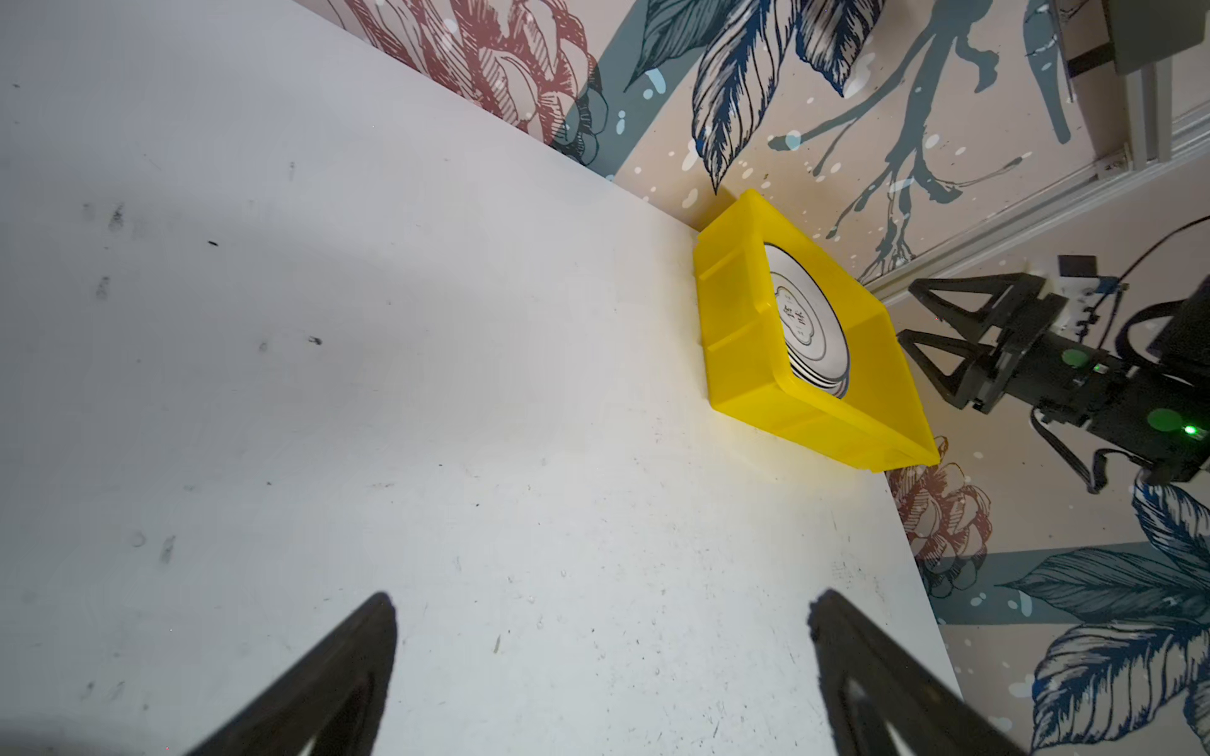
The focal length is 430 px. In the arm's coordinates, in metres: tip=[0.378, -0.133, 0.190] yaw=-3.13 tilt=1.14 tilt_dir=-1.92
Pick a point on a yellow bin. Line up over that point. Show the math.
Yellow bin: at (808, 387)
Where the gripper would land: (382, 634)
Error right in the picture ≈ 0.300 m
Error up in the picture ≈ 0.186 m
Picture right, in the arm's axes = (cos(yaw), sin(yaw)) = (cos(-3.13), sin(-3.13)) = (-1.000, -0.012)
Picture up, in the arm's axes = (-sin(yaw), cos(yaw)) = (0.012, -1.000)
Move = error right × picture right + error up × picture up = 0.300 × (-1.000, -0.012) + 0.186 × (0.012, -1.000) = (-0.298, -0.190) m
Target = tip + move = (0.378, -0.133) + (-0.298, -0.190) = (0.080, -0.323) m
Distance to move = √((-0.298)² + (-0.190)²) = 0.353 m
Lined up to begin with (within 0.02 m)? 0.353 ≥ 0.02, so no
